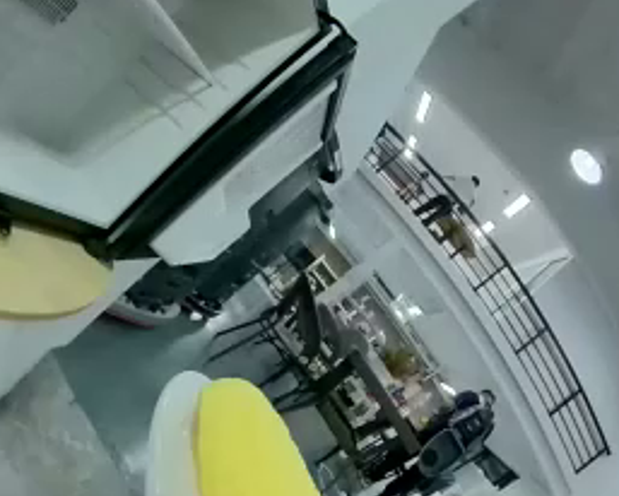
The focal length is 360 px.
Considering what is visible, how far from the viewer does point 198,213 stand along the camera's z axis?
540mm

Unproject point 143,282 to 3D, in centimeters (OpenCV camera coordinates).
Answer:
(-56.2, 10.8, 116.7)

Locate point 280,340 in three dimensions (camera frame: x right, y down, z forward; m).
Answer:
(-0.148, 0.526, 2.082)

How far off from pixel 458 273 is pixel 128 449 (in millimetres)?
6267

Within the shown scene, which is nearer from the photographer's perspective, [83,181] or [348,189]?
[83,181]

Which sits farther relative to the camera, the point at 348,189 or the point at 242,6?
the point at 348,189

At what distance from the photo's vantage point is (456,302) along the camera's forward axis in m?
6.275

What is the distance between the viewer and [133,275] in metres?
0.809

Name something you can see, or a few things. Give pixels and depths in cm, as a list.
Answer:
- white plate (167, 441): 10.8 cm

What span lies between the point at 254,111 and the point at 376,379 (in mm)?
1852

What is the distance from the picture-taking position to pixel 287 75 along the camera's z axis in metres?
0.514

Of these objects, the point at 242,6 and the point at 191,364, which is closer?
the point at 242,6

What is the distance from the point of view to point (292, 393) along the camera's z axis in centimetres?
209.9

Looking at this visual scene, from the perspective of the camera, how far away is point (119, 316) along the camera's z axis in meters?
1.131

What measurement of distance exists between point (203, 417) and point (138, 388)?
109.8cm

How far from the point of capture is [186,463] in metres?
0.110

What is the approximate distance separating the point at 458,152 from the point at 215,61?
6.558 m

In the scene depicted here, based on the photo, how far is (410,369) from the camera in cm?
227.5
